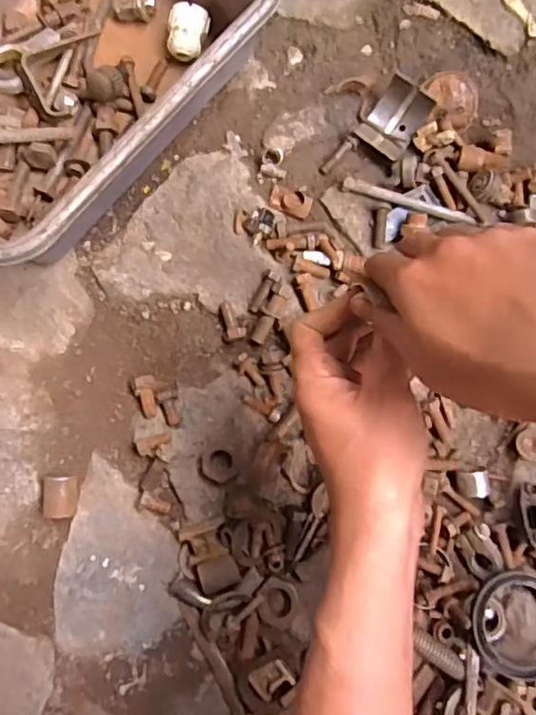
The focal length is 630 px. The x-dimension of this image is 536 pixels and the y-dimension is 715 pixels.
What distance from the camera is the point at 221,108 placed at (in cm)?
55.9

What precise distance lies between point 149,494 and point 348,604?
0.244 m

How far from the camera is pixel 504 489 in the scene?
1.712 ft

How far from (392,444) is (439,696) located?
28.1 cm

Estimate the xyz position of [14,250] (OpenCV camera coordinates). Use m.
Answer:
(-0.172, -0.074, 0.418)

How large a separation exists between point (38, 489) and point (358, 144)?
400mm

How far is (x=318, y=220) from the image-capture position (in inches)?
21.27

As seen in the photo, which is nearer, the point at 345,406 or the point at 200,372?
the point at 345,406

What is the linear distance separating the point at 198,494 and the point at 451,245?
1.037ft

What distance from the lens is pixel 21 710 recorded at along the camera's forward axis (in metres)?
0.497

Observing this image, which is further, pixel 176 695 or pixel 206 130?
pixel 206 130

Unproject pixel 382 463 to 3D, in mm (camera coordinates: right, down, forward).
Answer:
(56, 51, 317)

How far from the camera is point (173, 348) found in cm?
53.6

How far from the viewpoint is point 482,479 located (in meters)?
0.504

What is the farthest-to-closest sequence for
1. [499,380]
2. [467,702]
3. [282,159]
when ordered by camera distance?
[282,159], [467,702], [499,380]

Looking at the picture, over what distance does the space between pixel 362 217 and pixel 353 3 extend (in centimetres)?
21.6

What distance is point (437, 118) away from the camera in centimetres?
54.6

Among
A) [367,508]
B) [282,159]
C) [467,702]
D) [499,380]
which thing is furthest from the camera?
[282,159]

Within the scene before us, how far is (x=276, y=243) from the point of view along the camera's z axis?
529 mm

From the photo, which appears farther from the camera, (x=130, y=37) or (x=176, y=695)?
(x=130, y=37)

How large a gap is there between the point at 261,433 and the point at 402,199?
0.231 metres

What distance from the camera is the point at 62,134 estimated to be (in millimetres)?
519

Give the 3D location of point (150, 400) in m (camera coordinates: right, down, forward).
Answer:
(-0.096, 0.033, 0.518)
